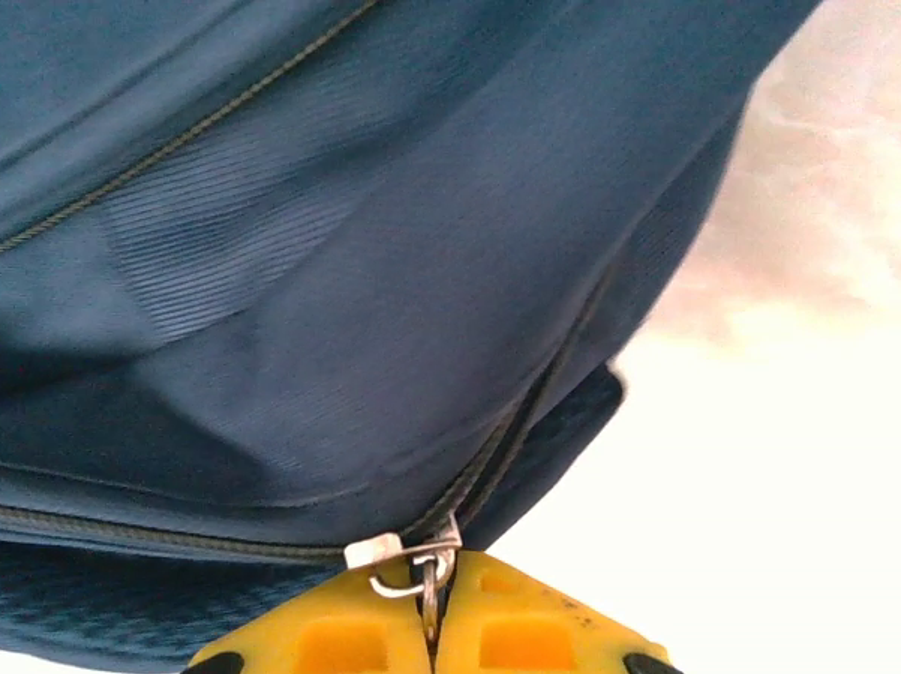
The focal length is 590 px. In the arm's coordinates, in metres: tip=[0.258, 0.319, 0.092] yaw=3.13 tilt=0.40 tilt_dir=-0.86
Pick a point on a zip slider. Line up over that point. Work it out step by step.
Zip slider: at (435, 554)
Going straight down, the gripper lands at: (510, 445)
Offset right in the image ~ 0.002 m
Offset up in the image ~ 0.009 m (as if seen from straight overhead; perspective puts the point's pixel below the landing spot)
Image right, in the arm's axes = (cos(yaw), sin(yaw)) = (cos(3.13), sin(3.13)) = (-1.000, 0.012)
Image up, in the arm's axes = (-sin(yaw), cos(yaw)) = (-0.012, -1.000)
Move = offset right * image right + offset up * image up = 0.002 * (-1.000, 0.012) + 0.009 * (-0.012, -1.000) = (-0.002, -0.009) m
Goal = tip + move = (0.258, 0.319) + (-0.002, -0.009) = (0.256, 0.310) m
Distance to move = sqrt((-0.002)**2 + (-0.009)**2) = 0.009 m
Lined up already (within 0.02 m)? 0.009 < 0.02, so yes
